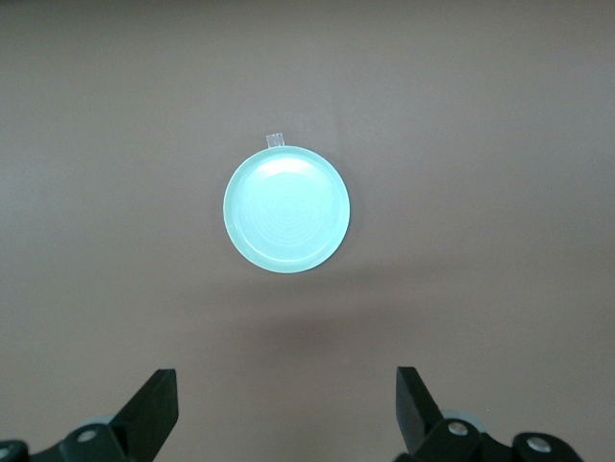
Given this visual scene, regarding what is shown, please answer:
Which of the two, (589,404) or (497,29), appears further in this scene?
(589,404)

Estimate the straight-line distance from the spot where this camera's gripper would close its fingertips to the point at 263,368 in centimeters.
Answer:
44.4

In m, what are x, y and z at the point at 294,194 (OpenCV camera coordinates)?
(-0.024, -0.059, 0.552)

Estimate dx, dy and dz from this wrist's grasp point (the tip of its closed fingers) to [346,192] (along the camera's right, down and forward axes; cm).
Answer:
(6.2, -12.3, 37.3)

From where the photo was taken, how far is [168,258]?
1.867 feet

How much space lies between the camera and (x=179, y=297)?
57.4 centimetres

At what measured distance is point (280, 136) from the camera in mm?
548

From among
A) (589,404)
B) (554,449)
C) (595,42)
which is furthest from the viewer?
(589,404)

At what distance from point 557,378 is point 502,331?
0.12 m

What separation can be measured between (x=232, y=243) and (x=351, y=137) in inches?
9.38

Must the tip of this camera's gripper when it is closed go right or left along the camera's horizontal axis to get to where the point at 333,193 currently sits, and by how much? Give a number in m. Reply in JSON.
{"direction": "right", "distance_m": 0.044}

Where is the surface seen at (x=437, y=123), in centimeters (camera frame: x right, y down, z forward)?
(18.5, -16.2, 53.9)

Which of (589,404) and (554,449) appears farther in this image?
(589,404)

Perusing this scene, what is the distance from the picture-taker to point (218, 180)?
55.6cm

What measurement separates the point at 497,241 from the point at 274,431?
1.487 ft

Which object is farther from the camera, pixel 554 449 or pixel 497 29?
pixel 497 29

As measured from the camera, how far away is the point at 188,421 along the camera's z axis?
0.59 meters

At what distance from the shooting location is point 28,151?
560 millimetres

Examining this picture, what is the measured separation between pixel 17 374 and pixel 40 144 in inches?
14.45

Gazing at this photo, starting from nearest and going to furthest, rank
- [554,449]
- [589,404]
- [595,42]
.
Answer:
[554,449]
[595,42]
[589,404]

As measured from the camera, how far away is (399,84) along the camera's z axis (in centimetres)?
53.6

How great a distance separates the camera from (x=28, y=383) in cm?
59.3

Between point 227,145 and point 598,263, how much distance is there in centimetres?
58.0

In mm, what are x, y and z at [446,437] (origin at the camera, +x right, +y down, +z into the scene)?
(37, 55, 101)

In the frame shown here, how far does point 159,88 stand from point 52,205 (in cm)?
24.4

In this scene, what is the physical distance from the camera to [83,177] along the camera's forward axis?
56.1 centimetres

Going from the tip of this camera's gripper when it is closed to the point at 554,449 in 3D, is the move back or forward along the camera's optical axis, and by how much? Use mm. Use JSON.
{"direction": "back", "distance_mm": 72}
